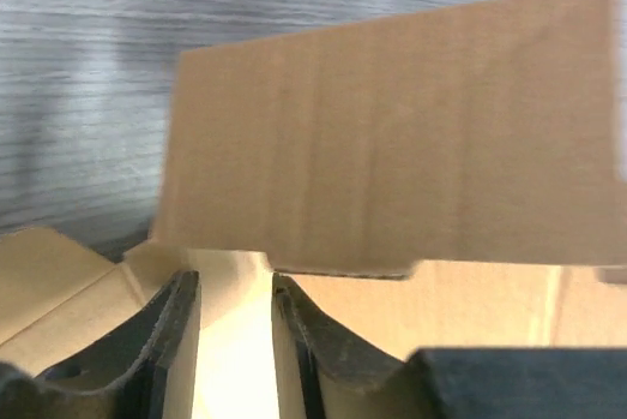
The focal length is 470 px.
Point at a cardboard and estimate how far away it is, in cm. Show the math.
Location: (375, 147)
Edge pixels: (383, 18), (394, 274)
Size in pixels = √((394 - 383)² + (274 - 18)²) = 256 px
Real size ≈ 5.1 cm
Distance from the camera = focal length × real size / size in pixels = 470 × 5.1 / 256 = 9.4 cm
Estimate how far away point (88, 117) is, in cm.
13.2
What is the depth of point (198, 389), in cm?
17.4
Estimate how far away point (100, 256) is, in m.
0.137
